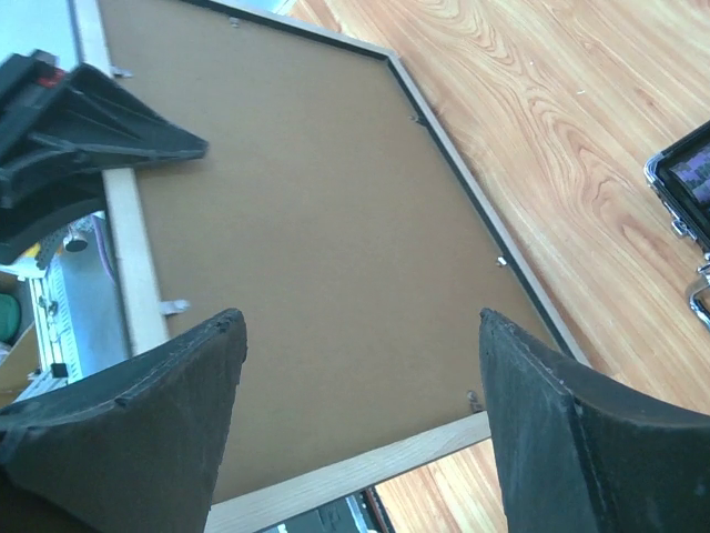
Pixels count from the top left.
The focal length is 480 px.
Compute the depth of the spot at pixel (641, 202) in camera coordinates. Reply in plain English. By my estimate, the spot at pixel (641, 202) is 0.405 m from the camera.
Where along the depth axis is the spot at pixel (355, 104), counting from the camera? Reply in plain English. Along the camera's viewing axis, the spot at pixel (355, 104) is 0.457 m out.
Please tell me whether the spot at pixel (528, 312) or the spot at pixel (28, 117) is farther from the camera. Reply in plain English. Of the pair the spot at pixel (528, 312) and the spot at pixel (28, 117), the one farther out is the spot at pixel (528, 312).
